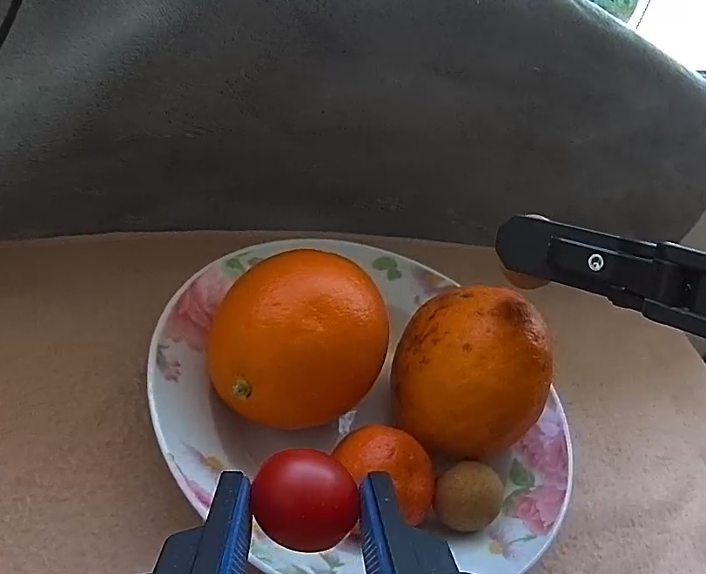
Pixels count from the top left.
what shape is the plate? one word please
round

Pick the farther one: the red cherry tomato at [304, 498] or the grey blanket-covered ridge at [186, 59].
grey blanket-covered ridge

For point [648, 205] and the floral plate at [177, 442], how much farther from the camera is the first, in centimeters? Roughly is fine. Leave out the unit.
21

What's the depth of the spot at [467, 496] in this frame, in centimeters? Roughly is fine. Leave out the unit.
18

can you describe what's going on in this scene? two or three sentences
a gripper is holding a shiny red fruit over a flower-patterned plate with several orange fruits and a little brown round one on it. the plate sits on a tan, soft-looking surface with a grey cloth-covered shape behind it. another black gripper arm reaches in from the right.

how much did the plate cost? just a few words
can't tell from the photo

